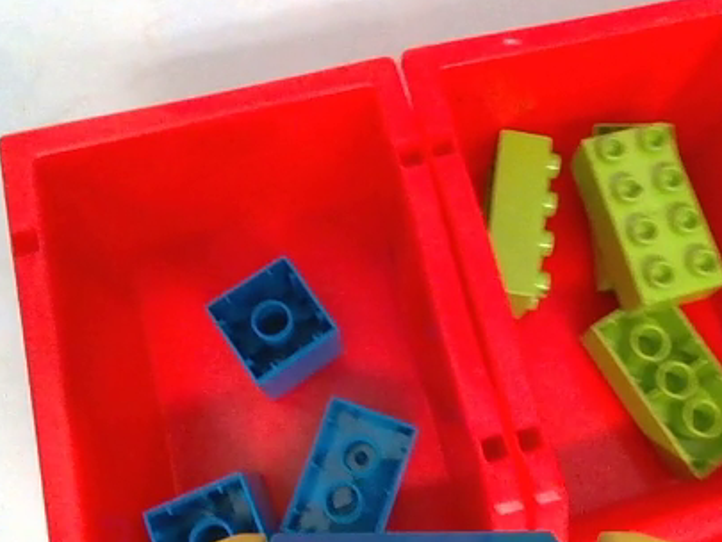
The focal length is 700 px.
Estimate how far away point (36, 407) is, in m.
0.185
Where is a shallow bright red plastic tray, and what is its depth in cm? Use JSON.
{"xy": [143, 213], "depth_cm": 24.6}
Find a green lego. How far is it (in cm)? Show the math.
Location: (649, 352)
Edge pixels: (632, 413), (713, 355)
Size in the image = sqrt((713 - 632)^2 + (413 - 355)^2) = 100 px
Physical size ≈ 3.6 cm
Depth = focal length * physical size / size in the image = 700 * 3.6 / 100 = 25.2 cm
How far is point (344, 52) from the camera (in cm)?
30.5
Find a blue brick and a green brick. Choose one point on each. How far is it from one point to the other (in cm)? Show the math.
Blue brick: pixel (273, 323), depth ≈ 23.8 cm
Green brick: pixel (658, 254), depth ≈ 24.1 cm
Difference in the image plane ≈ 13.4 cm
Depth difference = 24.1 - 23.8 = 0.3 cm
Distance = sqrt(difference in the image plane^2 + depth difference^2) = sqrt(13.4^2 + 0.3^2) = 13.4 cm
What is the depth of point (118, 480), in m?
0.207
